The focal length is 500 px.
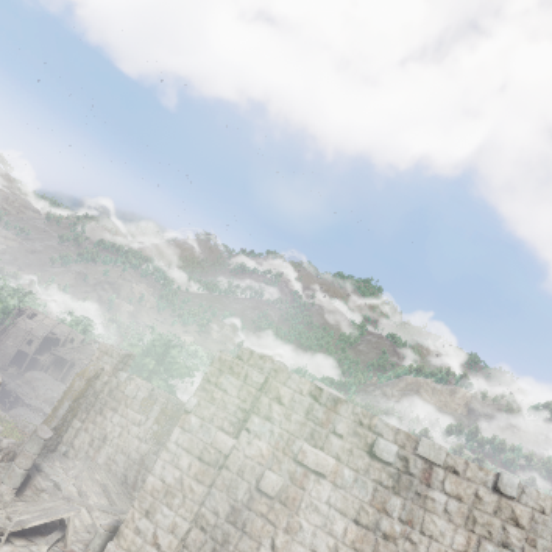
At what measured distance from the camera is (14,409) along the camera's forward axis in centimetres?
6064

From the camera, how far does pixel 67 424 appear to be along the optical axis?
21976 millimetres

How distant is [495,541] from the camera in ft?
30.9

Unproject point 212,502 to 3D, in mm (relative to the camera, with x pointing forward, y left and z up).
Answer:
(10704, 1304, -4687)

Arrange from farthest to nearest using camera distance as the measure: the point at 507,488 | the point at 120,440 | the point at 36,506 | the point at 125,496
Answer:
the point at 120,440
the point at 125,496
the point at 36,506
the point at 507,488

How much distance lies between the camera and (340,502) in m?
10.2

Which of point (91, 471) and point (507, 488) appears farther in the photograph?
point (91, 471)

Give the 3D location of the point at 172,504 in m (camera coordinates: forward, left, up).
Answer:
(10.57, 2.12, -4.65)

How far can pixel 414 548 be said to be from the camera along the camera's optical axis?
9.66m

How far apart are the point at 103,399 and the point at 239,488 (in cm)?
1391

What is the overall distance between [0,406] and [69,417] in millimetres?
40333

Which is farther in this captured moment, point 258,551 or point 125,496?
point 125,496

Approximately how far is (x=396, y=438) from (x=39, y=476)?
1421 centimetres

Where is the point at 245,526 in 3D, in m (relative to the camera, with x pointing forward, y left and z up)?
(10.40, 0.61, -5.01)

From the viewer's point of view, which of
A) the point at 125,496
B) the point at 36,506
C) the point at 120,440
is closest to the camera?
the point at 36,506

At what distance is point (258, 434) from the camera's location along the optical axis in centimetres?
1103

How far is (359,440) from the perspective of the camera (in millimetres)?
10579

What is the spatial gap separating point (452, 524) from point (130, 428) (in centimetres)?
1571

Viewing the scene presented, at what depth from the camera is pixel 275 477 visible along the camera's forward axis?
414 inches

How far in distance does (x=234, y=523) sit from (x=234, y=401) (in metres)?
2.35

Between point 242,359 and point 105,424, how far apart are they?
13256 mm

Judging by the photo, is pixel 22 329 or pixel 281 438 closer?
pixel 281 438

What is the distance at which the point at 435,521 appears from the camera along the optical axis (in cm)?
975
